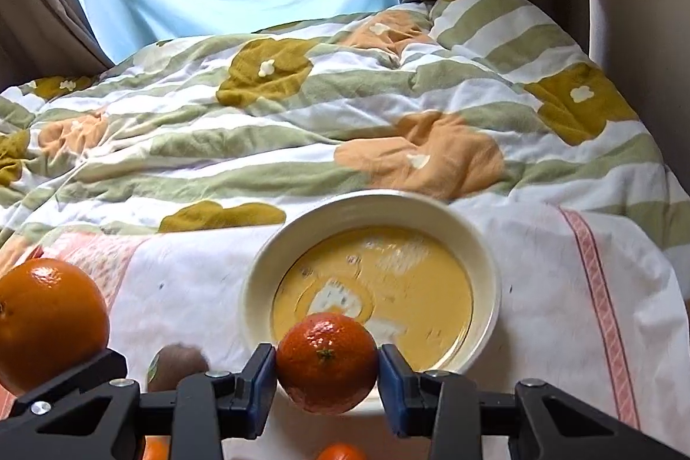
In the wrist camera image, does the mandarin need to be moved right or left to be at the bowl at (483,266)?
right
Is the mandarin narrow enough to fit between the fingers when they open to 5 cm?
Yes.
If the robot picked up the bowl at (483,266) and carried it to the mandarin, would that object end up farther from the camera or closer to it than where it started?
closer
The mandarin remains still. In the picture, must the bowl at (483,266) travel down or up to get to it?
down
